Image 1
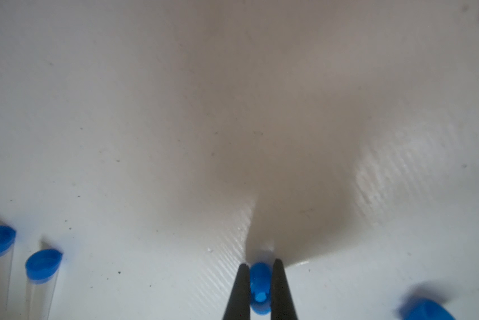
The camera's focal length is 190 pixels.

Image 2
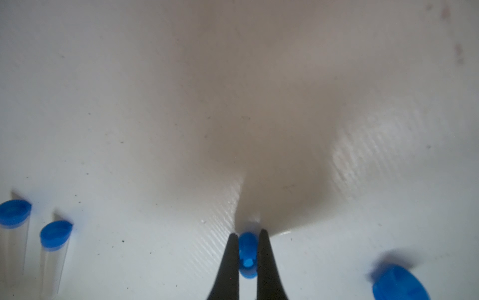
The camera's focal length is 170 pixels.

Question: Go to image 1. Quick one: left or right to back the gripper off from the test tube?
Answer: Right

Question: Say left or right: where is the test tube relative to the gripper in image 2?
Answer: Left

